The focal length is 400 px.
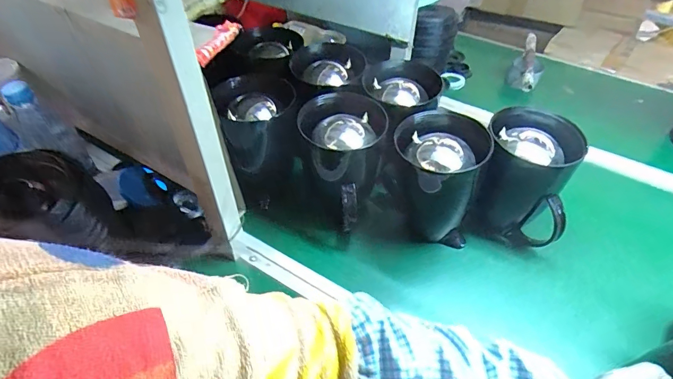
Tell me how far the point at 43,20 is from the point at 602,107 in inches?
44.59

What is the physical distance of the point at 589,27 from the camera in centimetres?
157.9

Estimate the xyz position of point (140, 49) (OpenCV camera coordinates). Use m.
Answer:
(-0.218, -0.156, 0.450)

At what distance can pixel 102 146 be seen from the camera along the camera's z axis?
0.757 metres

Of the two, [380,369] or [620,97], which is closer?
[380,369]

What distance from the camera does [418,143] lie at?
574 mm

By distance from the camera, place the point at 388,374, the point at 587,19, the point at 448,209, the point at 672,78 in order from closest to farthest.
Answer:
the point at 388,374 < the point at 448,209 < the point at 672,78 < the point at 587,19

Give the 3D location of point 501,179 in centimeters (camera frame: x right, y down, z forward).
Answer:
(23.9, -1.5, 58.6)

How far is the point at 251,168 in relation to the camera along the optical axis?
2.258 ft

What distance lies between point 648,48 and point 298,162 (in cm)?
138.7

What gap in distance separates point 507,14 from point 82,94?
144.4cm

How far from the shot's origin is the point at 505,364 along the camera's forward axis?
332 millimetres

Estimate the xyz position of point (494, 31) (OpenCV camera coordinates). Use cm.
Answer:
(61.4, -61.6, 157.0)

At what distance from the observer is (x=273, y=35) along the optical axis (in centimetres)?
74.9

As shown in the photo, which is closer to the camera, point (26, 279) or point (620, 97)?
point (26, 279)

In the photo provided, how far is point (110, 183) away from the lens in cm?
65.8

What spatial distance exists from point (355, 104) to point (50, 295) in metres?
0.484

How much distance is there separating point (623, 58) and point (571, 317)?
1166mm

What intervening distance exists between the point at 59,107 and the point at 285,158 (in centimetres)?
39.7

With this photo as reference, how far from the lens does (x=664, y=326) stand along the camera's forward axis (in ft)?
1.846

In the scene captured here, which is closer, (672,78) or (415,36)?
(415,36)

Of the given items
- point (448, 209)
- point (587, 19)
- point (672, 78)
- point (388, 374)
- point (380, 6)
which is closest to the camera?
point (388, 374)

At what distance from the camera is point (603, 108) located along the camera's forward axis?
0.989 metres
